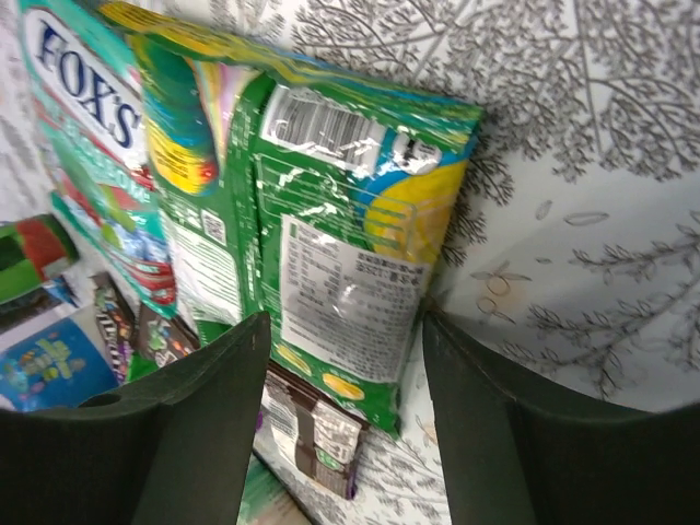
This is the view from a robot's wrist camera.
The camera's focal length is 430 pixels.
How far must the jaws travel forward to reach the level of the packet at [343, 164] in cm? Return JSON.
Answer:
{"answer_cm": 1.1}
